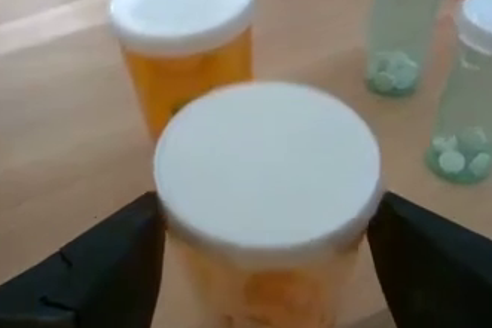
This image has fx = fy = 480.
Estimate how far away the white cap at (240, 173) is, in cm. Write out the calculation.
Real size ≈ 4.5 cm
Opposite edges: (155, 173), (379, 173)
Apparent size = 379 − 155 = 224 px
Distance from the camera = focal length × real size ÷ apparent size = 480 × 4.5 ÷ 224 = 9.6 cm
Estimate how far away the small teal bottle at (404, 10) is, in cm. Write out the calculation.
Real size ≈ 2.2 cm
Opposite edges: (373, 4), (434, 17)
Apparent size = √((434 − 373)² + (17 − 4)²) = 62 px
Distance from the camera = focal length × real size ÷ apparent size = 480 × 2.2 ÷ 62 = 17.0 cm
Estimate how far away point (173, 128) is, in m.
0.11
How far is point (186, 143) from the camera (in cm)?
10.4
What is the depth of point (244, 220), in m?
0.09
